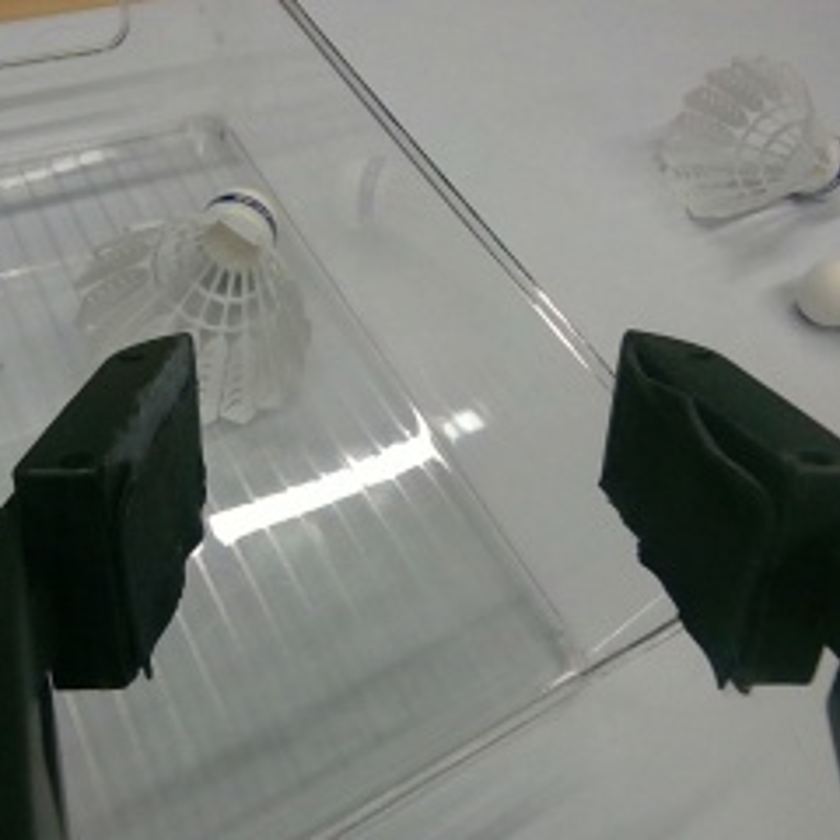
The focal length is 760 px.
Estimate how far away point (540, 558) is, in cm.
22.3
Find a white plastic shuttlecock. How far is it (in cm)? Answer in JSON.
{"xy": [747, 148], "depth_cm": 32.6}
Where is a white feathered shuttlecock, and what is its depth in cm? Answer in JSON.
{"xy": [190, 274], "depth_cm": 24.2}
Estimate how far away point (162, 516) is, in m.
0.088
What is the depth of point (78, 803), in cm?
17.1
